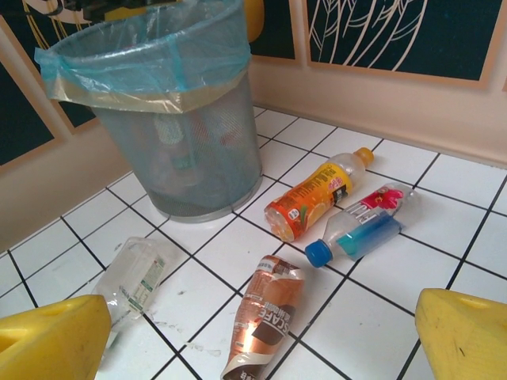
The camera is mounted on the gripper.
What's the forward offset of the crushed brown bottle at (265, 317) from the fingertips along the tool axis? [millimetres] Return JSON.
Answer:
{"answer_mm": 161}
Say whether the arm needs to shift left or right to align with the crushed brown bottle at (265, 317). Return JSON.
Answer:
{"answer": "right"}
